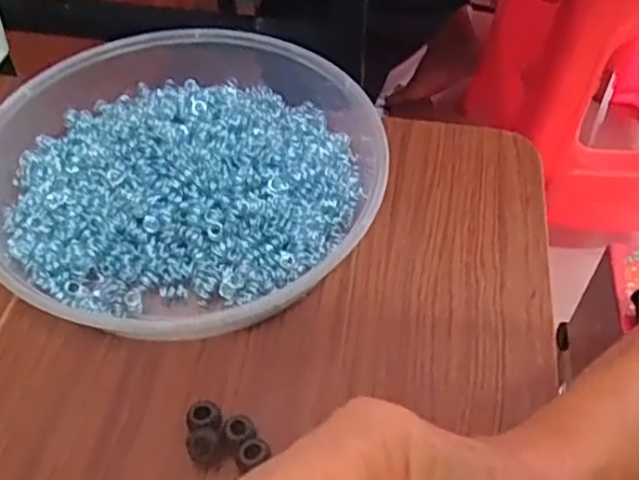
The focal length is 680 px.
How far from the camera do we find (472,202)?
0.411 m

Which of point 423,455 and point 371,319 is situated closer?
point 423,455

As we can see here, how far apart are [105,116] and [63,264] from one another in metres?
0.120

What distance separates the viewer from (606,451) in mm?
218

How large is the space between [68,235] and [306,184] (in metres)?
0.131

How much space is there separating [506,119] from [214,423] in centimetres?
116.8

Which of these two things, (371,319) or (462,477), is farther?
(371,319)

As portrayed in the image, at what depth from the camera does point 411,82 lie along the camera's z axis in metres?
1.330

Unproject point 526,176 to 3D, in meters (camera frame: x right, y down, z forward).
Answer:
(0.131, -0.040, 0.423)

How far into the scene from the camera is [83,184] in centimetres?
38.2

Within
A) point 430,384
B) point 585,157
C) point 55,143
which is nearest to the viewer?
point 430,384

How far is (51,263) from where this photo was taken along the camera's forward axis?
36.6 centimetres

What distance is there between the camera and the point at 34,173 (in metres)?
0.409

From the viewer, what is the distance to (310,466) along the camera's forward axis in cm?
17.9

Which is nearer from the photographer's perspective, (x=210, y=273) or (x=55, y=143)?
(x=210, y=273)

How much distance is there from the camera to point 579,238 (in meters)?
1.025

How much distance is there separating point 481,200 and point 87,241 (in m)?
0.229

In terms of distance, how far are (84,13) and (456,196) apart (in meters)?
0.408

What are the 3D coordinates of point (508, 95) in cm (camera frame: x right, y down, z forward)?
(37.1, -28.3, 130.7)

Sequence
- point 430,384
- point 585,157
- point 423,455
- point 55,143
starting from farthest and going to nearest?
point 585,157
point 55,143
point 430,384
point 423,455

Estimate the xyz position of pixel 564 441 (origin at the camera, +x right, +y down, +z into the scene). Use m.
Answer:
(0.081, 0.066, 0.221)

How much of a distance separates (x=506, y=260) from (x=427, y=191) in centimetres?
7.1

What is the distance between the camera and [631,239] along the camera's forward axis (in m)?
1.017
